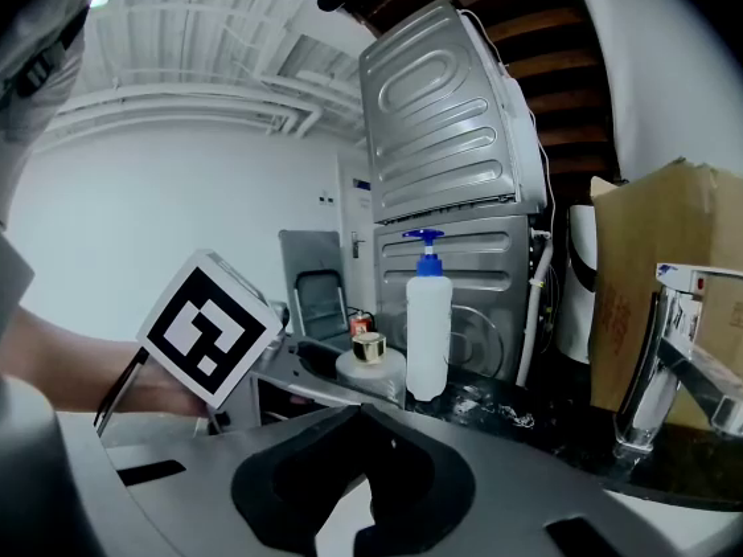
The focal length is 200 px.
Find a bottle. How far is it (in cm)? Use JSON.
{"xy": [427, 290], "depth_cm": 20.0}
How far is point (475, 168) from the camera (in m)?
0.391
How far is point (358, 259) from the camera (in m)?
2.421
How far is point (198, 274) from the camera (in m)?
0.089
